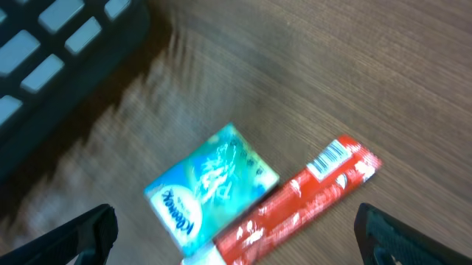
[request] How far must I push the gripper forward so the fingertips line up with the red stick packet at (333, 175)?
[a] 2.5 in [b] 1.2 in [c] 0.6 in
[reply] [a] 2.5 in
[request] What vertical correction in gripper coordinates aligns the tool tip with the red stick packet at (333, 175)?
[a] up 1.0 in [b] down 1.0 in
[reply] [b] down 1.0 in
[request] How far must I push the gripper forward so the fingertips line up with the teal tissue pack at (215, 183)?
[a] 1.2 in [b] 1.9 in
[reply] [b] 1.9 in
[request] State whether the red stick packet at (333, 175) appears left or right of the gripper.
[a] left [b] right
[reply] [b] right
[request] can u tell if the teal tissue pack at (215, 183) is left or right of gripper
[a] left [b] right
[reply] [a] left
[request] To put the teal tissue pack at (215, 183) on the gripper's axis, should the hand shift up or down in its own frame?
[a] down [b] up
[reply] [a] down
